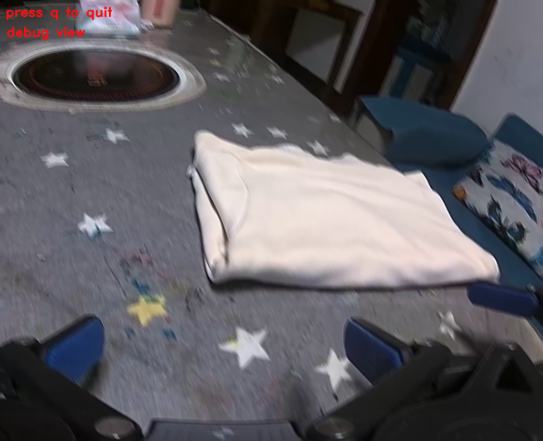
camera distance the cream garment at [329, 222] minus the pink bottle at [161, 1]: -15.8 inches
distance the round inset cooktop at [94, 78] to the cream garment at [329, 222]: 14.6 inches
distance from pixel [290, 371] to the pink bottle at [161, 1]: 30.4 inches
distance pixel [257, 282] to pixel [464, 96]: 78.1 inches
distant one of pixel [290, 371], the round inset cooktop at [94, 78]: the round inset cooktop at [94, 78]
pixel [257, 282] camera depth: 9.7 inches
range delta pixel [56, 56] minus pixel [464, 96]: -50.9 inches
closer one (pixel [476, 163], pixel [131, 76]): pixel [131, 76]
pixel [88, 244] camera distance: 8.7 inches
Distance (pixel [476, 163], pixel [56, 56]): 60.6 inches
